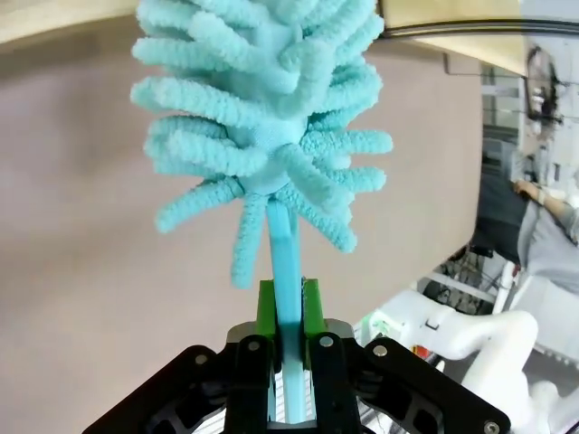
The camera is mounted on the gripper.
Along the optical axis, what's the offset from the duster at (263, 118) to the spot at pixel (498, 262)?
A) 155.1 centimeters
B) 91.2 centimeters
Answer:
A
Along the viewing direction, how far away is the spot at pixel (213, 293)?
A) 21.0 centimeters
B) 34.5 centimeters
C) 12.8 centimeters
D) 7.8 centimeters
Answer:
B
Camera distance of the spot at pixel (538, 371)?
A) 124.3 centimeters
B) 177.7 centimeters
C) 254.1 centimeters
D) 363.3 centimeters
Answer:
C
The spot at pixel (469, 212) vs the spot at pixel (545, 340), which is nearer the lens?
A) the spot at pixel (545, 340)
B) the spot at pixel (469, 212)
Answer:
B
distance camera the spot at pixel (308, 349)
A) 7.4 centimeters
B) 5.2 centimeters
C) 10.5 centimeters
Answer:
C
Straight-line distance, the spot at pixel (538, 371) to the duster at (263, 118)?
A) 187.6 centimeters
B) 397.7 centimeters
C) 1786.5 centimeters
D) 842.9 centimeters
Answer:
B
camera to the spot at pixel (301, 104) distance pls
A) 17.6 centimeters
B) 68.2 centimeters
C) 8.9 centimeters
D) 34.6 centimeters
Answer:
C
